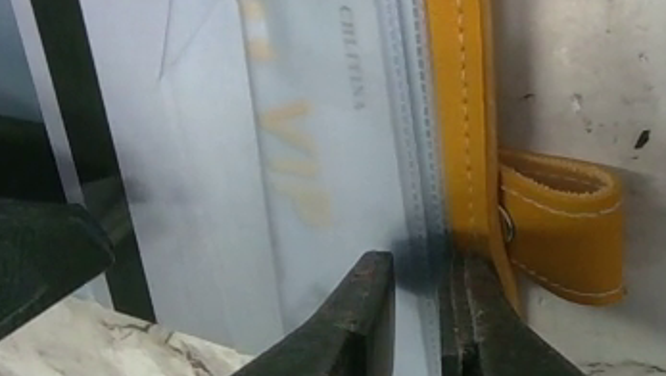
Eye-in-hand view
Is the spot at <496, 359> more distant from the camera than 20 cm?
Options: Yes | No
No
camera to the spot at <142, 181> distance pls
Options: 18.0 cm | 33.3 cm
18.0 cm
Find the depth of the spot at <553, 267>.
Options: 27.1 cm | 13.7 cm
13.7 cm
